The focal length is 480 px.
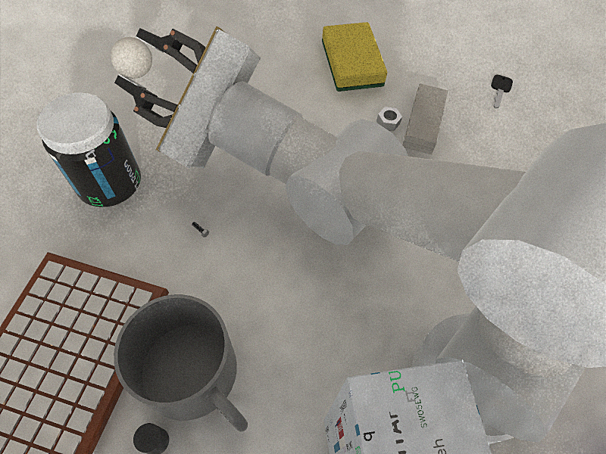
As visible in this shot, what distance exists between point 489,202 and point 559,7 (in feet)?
2.057

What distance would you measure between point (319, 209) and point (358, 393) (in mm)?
208

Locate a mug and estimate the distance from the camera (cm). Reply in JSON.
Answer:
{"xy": [178, 359], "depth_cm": 44.1}

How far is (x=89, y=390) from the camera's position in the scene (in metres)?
0.413

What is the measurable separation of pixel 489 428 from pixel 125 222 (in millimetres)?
404

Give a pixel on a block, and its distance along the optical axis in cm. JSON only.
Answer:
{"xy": [425, 119], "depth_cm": 57.2}

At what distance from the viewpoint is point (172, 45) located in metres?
0.467

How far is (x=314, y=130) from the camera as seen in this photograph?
0.445m

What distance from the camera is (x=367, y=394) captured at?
0.262m

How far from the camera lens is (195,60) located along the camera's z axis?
63.7 cm

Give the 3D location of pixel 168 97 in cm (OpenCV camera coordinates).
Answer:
(-17.0, -16.3, 60.3)

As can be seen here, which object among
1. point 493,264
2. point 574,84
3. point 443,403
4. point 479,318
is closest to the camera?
point 493,264

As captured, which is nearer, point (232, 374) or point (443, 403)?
point (443, 403)

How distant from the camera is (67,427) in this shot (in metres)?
0.401

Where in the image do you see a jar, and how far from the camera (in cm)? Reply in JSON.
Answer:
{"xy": [89, 148], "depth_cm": 44.1}

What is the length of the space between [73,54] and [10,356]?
406 millimetres

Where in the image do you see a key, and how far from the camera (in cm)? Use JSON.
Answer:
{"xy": [501, 87], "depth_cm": 62.9}

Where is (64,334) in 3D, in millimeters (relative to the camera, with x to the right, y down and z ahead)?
(-218, 99, 436)

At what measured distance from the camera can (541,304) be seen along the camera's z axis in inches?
8.78

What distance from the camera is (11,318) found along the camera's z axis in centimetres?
44.5
